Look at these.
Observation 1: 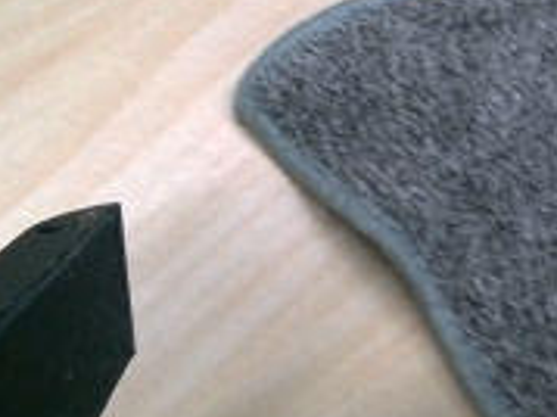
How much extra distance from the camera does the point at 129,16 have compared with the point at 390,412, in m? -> Roughly 0.042 metres farther from the camera.
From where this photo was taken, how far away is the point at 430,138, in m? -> Looks like 0.158 metres.
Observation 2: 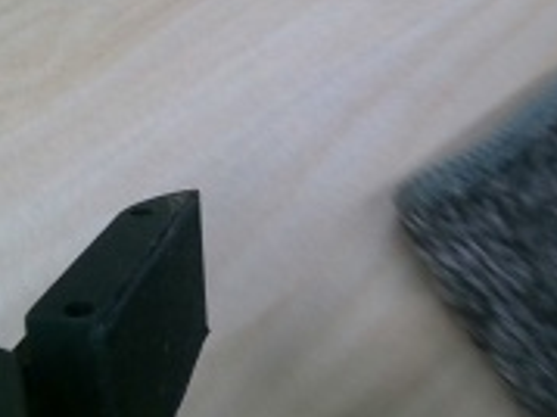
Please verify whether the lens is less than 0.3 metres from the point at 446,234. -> Yep
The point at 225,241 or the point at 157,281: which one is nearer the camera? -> It's the point at 157,281.
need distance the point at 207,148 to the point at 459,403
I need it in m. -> Straight line: 0.070 metres.
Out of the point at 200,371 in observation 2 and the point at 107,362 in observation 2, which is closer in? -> The point at 107,362 in observation 2 is the nearer one.
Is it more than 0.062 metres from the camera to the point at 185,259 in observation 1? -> Yep
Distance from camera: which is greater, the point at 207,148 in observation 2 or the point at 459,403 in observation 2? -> The point at 207,148 in observation 2 is the farther one.
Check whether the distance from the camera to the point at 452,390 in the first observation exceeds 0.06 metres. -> Yep
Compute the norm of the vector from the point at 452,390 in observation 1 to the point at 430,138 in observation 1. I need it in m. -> Estimated: 0.059 metres.
